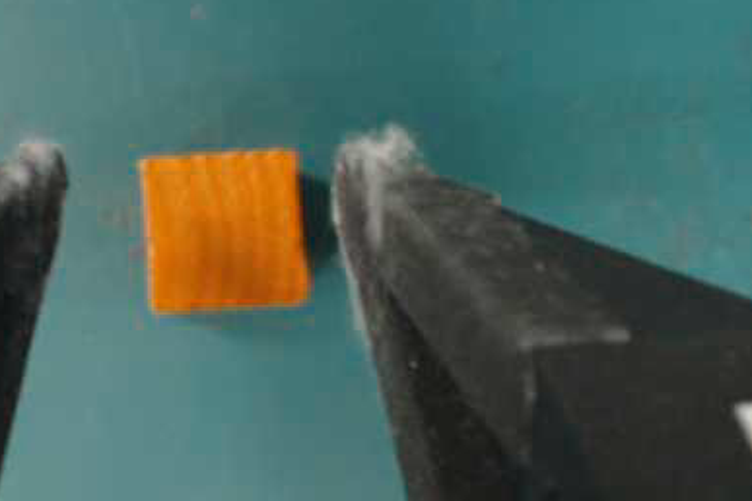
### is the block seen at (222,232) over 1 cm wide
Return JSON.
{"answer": true}

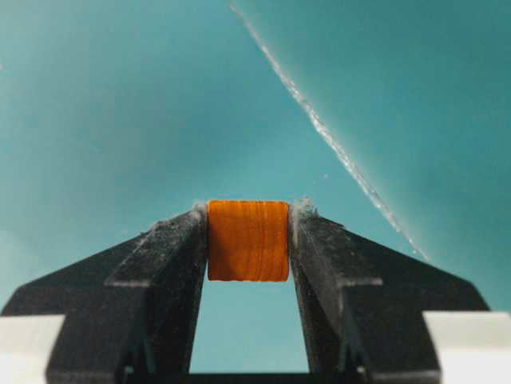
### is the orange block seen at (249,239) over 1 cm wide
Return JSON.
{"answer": true}

